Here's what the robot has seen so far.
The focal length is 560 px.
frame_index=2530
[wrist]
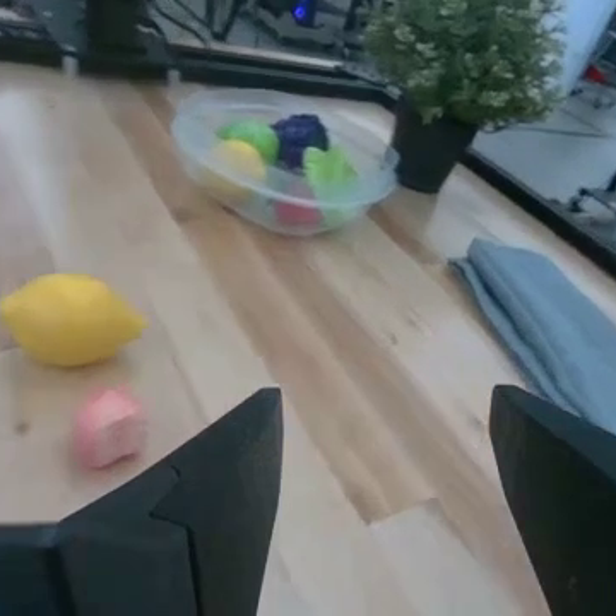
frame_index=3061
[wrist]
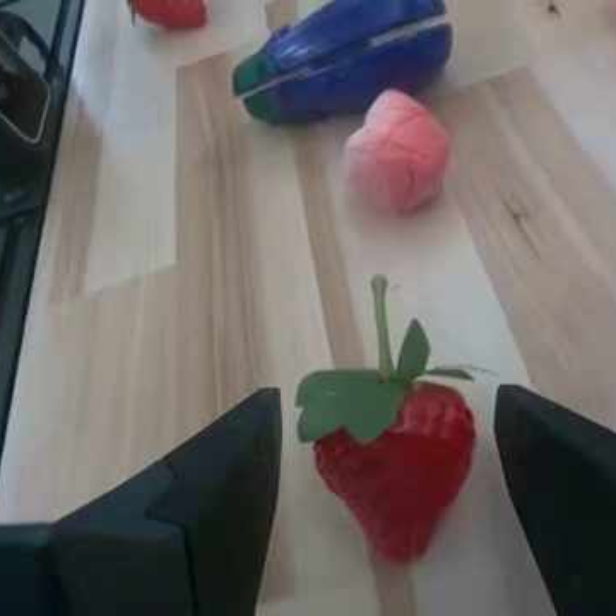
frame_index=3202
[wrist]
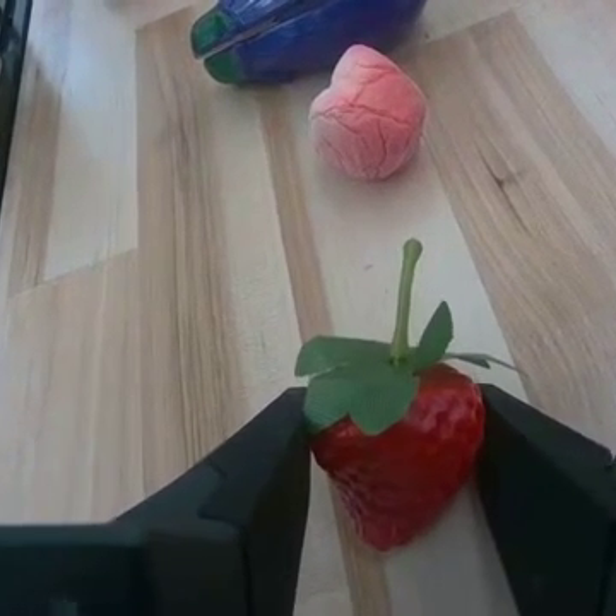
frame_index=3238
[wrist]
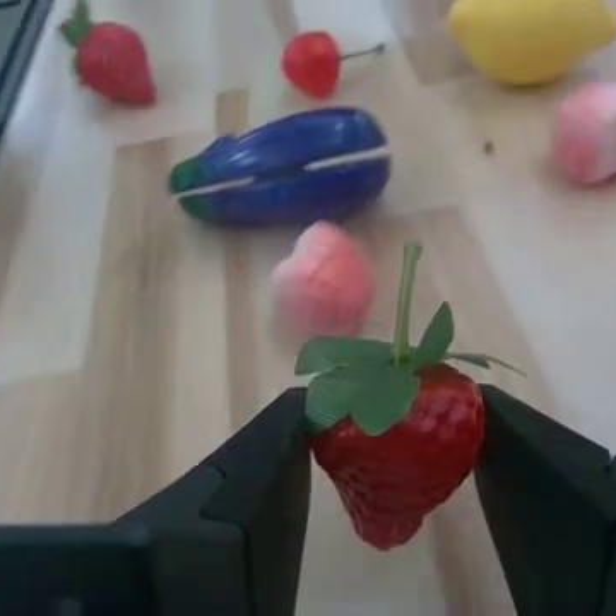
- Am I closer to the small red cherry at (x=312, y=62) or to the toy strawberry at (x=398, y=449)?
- the toy strawberry
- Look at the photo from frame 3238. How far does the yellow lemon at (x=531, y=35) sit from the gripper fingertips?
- around 16.0 cm
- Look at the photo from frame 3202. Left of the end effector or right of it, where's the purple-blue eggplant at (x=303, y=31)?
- left
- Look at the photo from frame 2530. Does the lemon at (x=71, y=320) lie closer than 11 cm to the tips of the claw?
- no
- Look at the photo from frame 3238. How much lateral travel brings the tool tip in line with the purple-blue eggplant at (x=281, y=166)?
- left: 2.8 cm
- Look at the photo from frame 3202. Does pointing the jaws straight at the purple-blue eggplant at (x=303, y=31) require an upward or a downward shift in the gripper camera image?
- up
